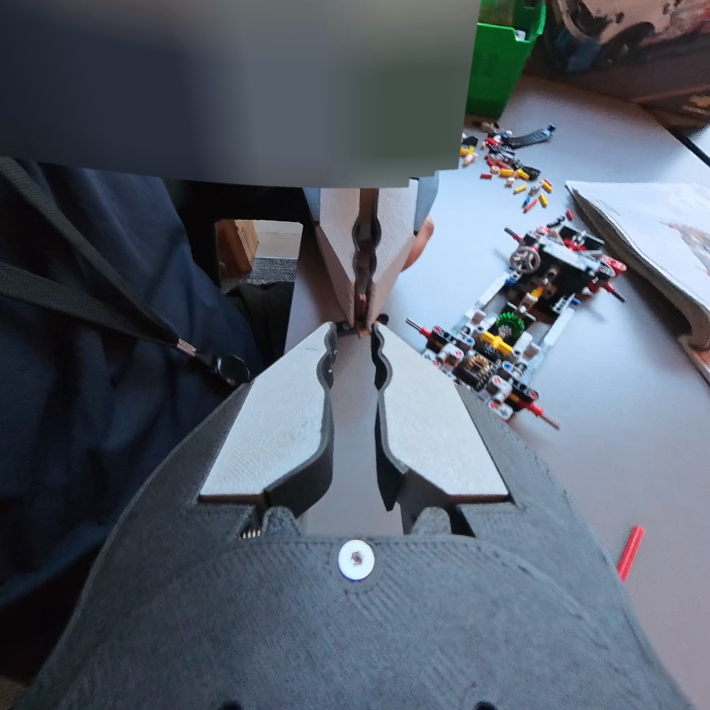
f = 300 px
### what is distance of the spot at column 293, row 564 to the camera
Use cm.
5 centimeters

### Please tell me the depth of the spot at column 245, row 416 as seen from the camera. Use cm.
8 centimeters

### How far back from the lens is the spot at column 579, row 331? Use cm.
27 centimeters

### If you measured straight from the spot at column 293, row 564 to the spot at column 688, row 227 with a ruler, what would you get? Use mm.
530 millimeters

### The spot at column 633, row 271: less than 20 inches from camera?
Yes

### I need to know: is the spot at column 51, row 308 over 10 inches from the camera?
No

